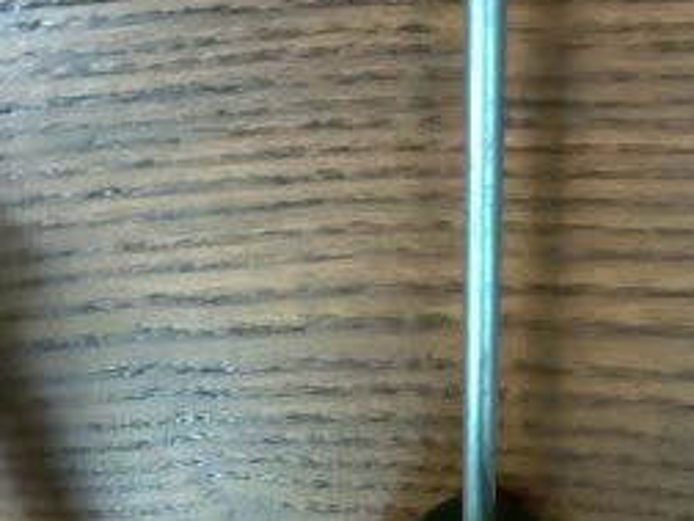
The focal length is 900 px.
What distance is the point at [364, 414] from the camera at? 8.9 centimeters.
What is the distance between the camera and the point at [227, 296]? 8.7 centimeters.
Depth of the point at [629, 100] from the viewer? 7.2 centimeters.
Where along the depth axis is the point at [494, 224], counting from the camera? 7.4 centimeters.
